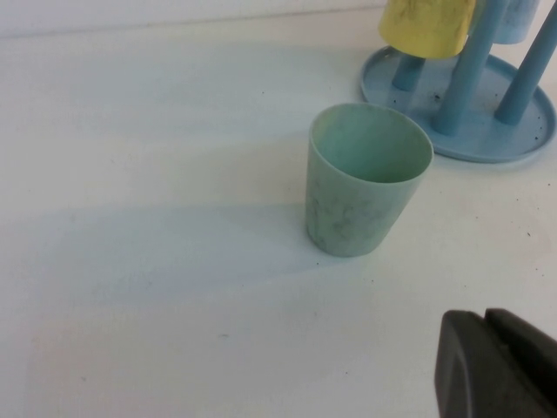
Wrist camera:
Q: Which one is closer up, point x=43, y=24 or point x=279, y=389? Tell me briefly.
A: Closer: point x=279, y=389
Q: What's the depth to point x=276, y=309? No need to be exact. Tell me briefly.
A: The depth is 0.33 m.
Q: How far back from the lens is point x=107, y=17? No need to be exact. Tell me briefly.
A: 0.50 m, roughly.
